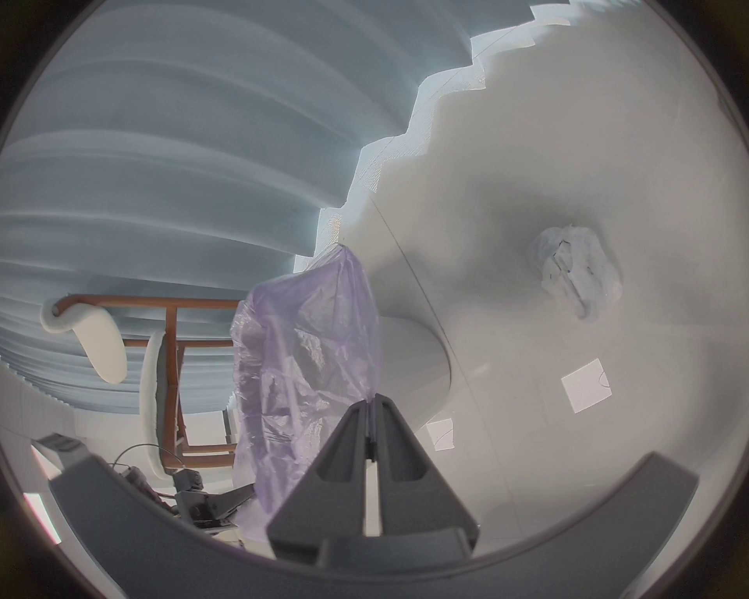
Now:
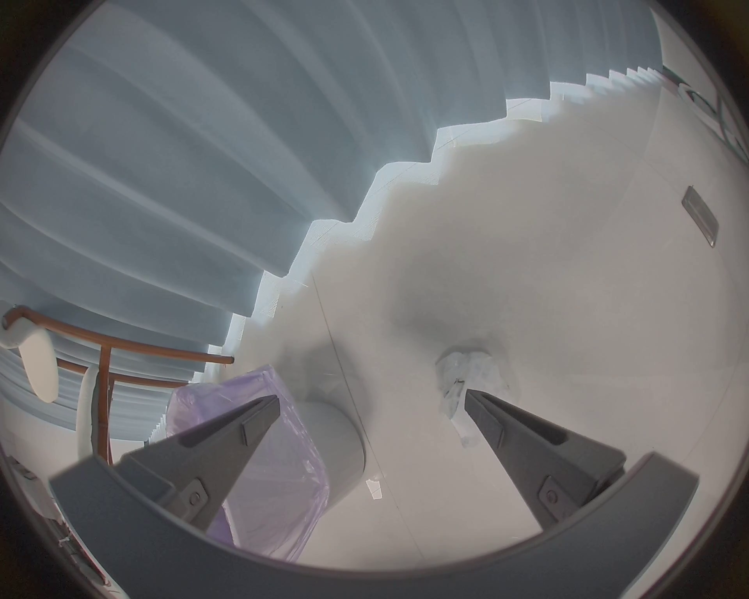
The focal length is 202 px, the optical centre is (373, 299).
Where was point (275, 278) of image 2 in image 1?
[333, 210]
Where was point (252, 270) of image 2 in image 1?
[309, 208]
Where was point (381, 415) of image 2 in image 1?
[466, 320]
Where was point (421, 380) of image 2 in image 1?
[509, 272]
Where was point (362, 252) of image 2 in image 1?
[421, 162]
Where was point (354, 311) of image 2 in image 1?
[422, 218]
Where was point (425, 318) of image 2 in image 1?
[504, 205]
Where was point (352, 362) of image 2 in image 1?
[427, 269]
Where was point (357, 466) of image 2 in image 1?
[442, 380]
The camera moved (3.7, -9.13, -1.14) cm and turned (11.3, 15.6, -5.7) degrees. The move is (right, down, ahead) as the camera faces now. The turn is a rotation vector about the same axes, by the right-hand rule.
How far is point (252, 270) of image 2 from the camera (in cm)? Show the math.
Same point in image 1: (309, 208)
Lens distortion: too large to triangulate
Depth by eye ≈ 50.4 cm
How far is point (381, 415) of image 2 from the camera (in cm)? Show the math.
Same point in image 1: (466, 320)
Lens distortion: too large to triangulate
Depth by eye ≈ 29.8 cm
